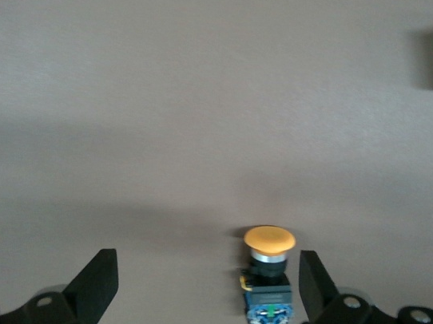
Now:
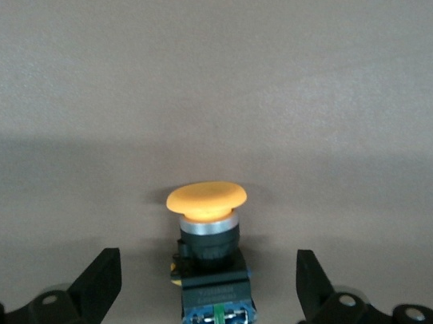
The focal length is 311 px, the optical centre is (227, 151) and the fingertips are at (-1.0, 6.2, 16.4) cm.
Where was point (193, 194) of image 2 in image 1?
[262, 236]
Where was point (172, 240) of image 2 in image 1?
[247, 262]
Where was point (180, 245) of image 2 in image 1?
[251, 266]
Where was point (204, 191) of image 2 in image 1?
[269, 234]
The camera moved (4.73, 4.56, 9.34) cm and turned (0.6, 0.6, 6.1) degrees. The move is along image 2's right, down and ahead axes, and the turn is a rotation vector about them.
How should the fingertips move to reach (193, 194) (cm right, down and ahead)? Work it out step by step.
Same point in image 1: (262, 236)
Lens distortion: small
With the camera's turn undone = (262, 236) rotated by (-0.6, -0.6, -6.1) degrees = (268, 235)
Shift in x = 268 - 193 = 75 px
Pixels from centre = 268 - 227 = 41 px
Depth = (focal length × move right - pixels from centre × move ahead) / shift = (311 × 4.73 - 41 × 9.34) / 75 = (1471.03 - 382.94) / 75 = 1088.09 / 75 = 14.5 cm
Right of the camera = (x - centre x) × depth / focal length = (193 - 227) × 14.5 / 311 = -1.6 cm
Down from the camera = (y - centre y) × depth / focal length = (194 - 151) × 14.5 / 311 = 2.0 cm
Offset = (right, down, depth) - fingertips = (-1.6, 2.0, 14.5) - (-1.0, 6.2, 16.4) = (-0.6, -4.2, -1.9) cm
Would closing now pinch that exact spot? no
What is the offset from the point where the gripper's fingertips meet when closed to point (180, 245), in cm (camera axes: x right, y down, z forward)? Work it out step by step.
Same point in image 1: (251, 266)
Lens distortion: small
With the camera's turn undone = (251, 266) rotated by (-0.6, -0.6, -6.1) degrees = (260, 267)
Shift in x = 260 - 180 = 80 px
Pixels from centre = 260 - 227 = 33 px
Depth = (focal length × move right - pixels from centre × move ahead) / shift = (311 × 4.73 - 33 × 9.34) / 80 = (1471.03 - 308.22) / 80 = 1162.81 / 80 = 14.5 cm
Right of the camera = (x - centre x) × depth / focal length = (180 - 227) × 14.5 / 311 = -2.2 cm
Down from the camera = (y - centre y) × depth / focal length = (245 - 151) × 14.5 / 311 = 4.4 cm
Offset = (right, down, depth) - fingertips = (-2.2, 4.4, 14.5) - (-1.0, 6.2, 16.4) = (-1.2, -1.8, -1.9) cm
Would closing now pinch that exact spot? no
